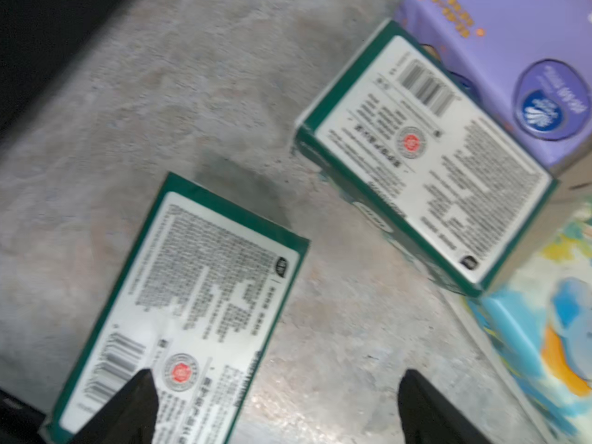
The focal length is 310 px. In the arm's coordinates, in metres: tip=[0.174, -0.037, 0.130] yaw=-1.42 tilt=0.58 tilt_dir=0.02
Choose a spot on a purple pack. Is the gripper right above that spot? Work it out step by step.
Purple pack: pixel (501, 13)
Spot straight below the gripper: (265, 314)
Error right in the image ≈ 0.143 m
Error up in the image ≈ 0.166 m
Image right, in the arm's axes = (cos(yaw), sin(yaw)) = (cos(-1.42), sin(-1.42)) = (0.150, -0.989)
Image up, in the arm's axes = (-sin(yaw), cos(yaw)) = (0.989, 0.150)
Move = error right * image right + error up * image up = 0.143 * (0.150, -0.989) + 0.166 * (0.989, 0.150) = (0.186, -0.117) m
Target = tip + move = (0.174, -0.037) + (0.186, -0.117) = (0.360, -0.154) m
Length of the move = sqrt(0.186^2 + (-0.117)^2) = 0.220 m
Lined up (within 0.02 m)? 0.220 >= 0.02, so no
